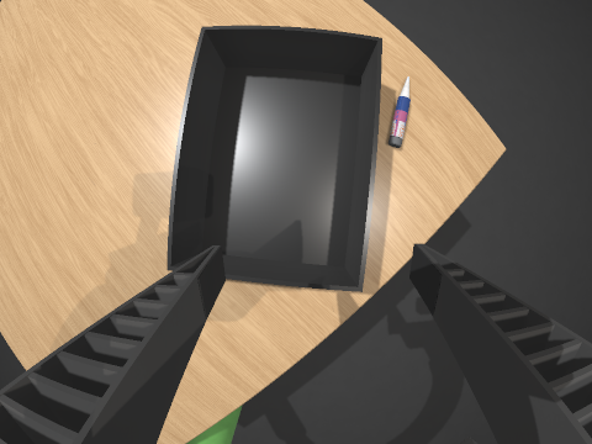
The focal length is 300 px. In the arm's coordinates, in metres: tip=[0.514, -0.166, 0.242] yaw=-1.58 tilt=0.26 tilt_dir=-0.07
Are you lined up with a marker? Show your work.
Marker: pixel (400, 116)
Going straight down, the gripper lands at: (309, 229)
Error right in the picture ≈ 0.101 m
Error up in the picture ≈ 0.123 m
Picture right, in the arm's axes = (cos(yaw), sin(yaw)) = (cos(-1.58), sin(-1.58)) = (-0.009, -1.000)
Picture up, in the arm's axes = (-sin(yaw), cos(yaw)) = (1.000, -0.009)
Move = error right × picture right + error up × picture up = 0.101 × (-0.009, -1.000) + 0.123 × (1.000, -0.009) = (0.122, -0.102) m
Target = tip + move = (0.514, -0.166) + (0.122, -0.102) = (0.636, -0.268) m
Distance to move = √(0.122² + (-0.102)²) = 0.159 m
Lined up (within 0.02 m)? 0.159 ≥ 0.02, so no
